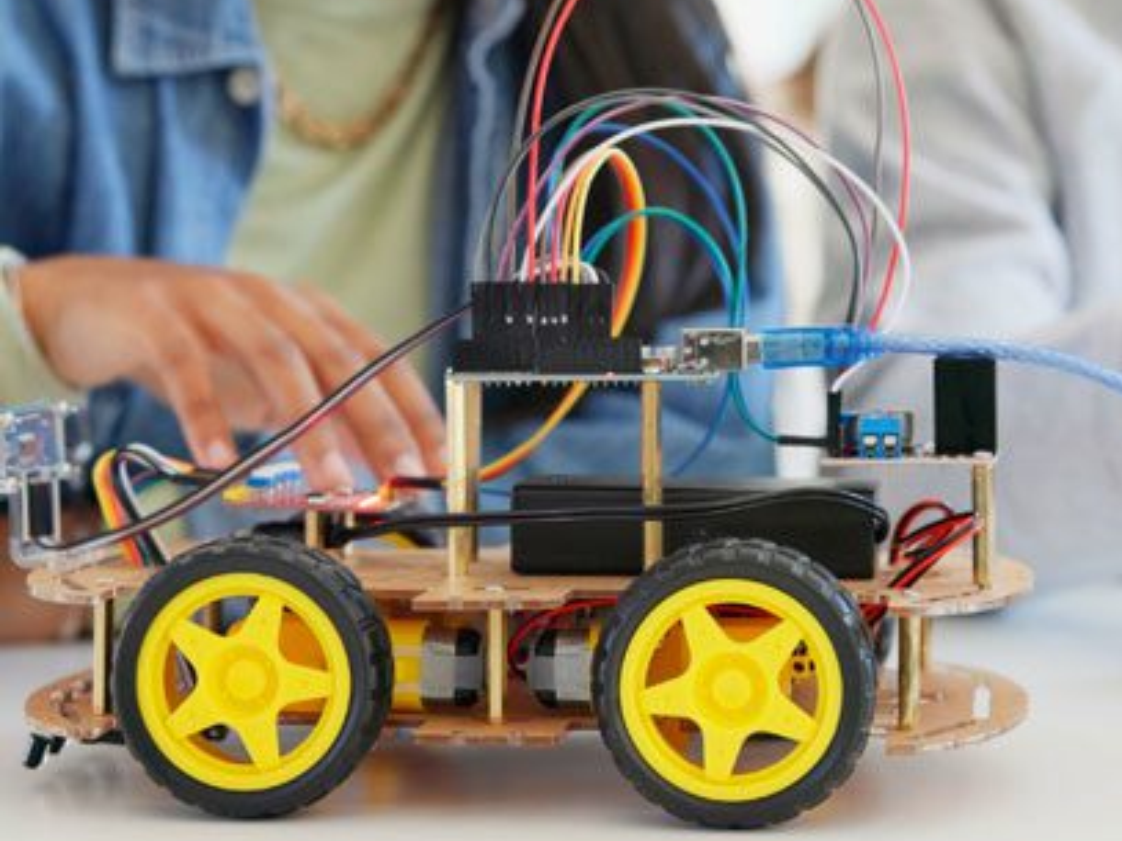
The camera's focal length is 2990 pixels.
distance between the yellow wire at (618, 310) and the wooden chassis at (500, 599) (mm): 120
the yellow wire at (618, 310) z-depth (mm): 816
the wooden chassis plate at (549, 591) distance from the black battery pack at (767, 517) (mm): 58
